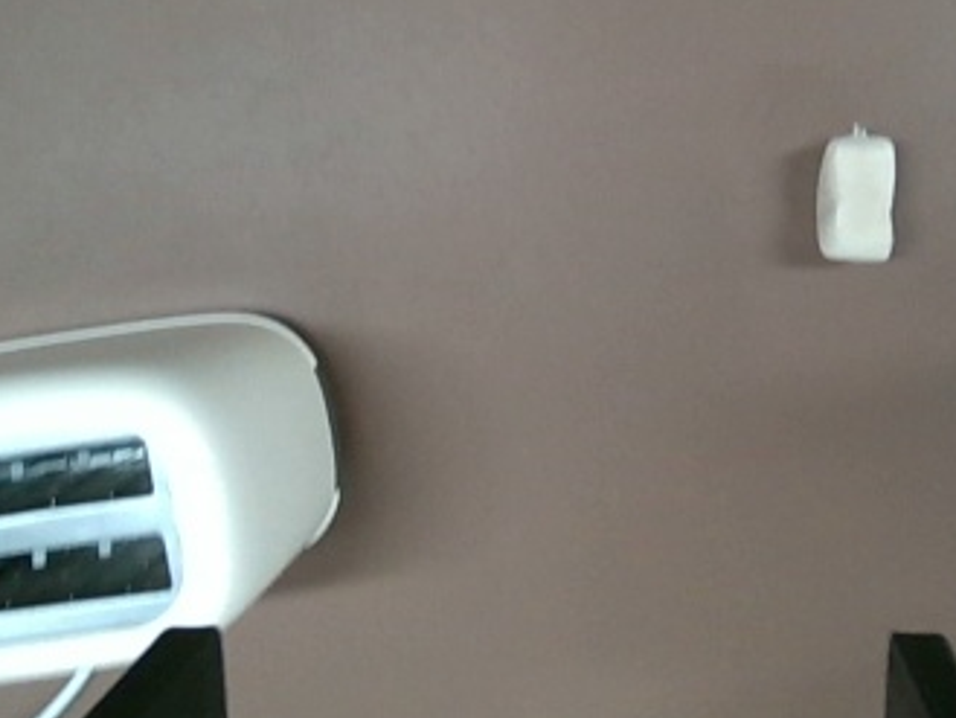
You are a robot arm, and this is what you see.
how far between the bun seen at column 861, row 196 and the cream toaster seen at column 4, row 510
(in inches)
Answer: 16.8 inches
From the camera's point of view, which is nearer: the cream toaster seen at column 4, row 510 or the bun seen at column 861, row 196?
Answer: the cream toaster
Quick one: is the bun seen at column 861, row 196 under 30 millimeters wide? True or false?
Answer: false
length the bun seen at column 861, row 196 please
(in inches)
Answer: 2.7 inches
